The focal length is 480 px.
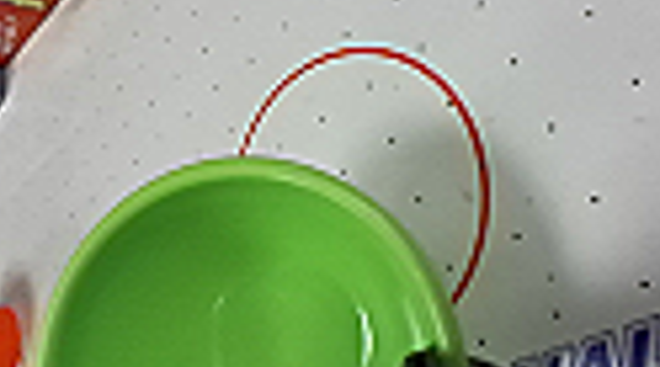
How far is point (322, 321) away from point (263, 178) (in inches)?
2.18

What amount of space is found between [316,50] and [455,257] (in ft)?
0.348

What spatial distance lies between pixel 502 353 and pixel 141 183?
21.6cm

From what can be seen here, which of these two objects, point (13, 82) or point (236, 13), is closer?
point (236, 13)

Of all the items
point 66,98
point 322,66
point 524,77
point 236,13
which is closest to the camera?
point 524,77

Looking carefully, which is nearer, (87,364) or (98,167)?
(87,364)

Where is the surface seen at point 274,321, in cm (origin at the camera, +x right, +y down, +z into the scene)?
(-1.8, 4.5, 16.2)

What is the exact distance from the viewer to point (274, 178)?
127 millimetres

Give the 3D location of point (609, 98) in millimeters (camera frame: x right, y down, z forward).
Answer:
(81, -25, 132)

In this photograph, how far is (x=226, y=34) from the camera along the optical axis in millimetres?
246

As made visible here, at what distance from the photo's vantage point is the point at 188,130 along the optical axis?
259 millimetres

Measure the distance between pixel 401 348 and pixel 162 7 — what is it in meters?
0.242

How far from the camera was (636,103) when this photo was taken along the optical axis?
0.418ft

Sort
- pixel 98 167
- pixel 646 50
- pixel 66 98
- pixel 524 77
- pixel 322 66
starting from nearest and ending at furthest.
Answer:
pixel 646 50
pixel 524 77
pixel 322 66
pixel 98 167
pixel 66 98

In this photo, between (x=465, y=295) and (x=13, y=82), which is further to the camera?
(x=13, y=82)

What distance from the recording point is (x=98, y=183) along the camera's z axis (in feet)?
1.026

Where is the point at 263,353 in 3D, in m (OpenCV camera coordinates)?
(-0.022, 0.056, 0.164)

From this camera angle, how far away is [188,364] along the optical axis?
6.51 inches

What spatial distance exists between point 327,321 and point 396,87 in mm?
88

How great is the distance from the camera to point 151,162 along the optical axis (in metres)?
0.278

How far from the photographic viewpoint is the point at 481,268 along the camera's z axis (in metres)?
0.154

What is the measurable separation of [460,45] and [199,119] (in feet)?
0.476

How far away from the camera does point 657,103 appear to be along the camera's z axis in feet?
0.407
